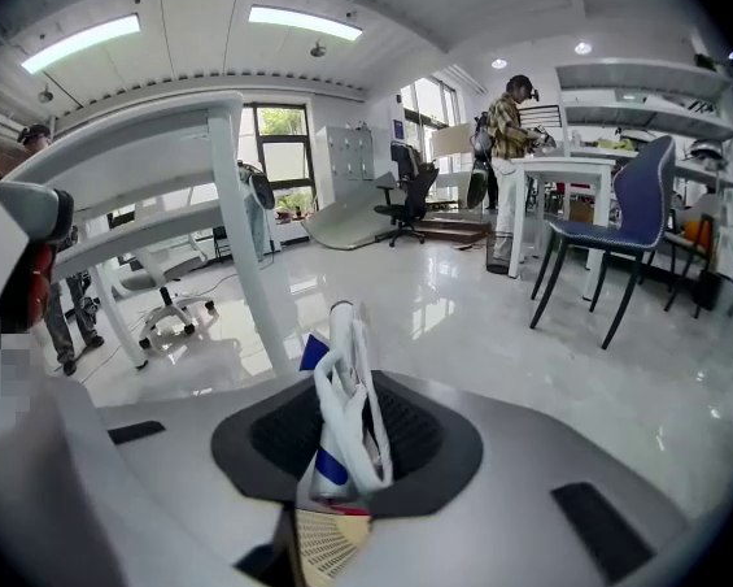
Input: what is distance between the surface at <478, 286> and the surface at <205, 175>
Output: About 57.6 inches.
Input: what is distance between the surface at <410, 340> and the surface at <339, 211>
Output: About 100.4 inches.
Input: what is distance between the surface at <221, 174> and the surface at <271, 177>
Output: About 132.3 inches.
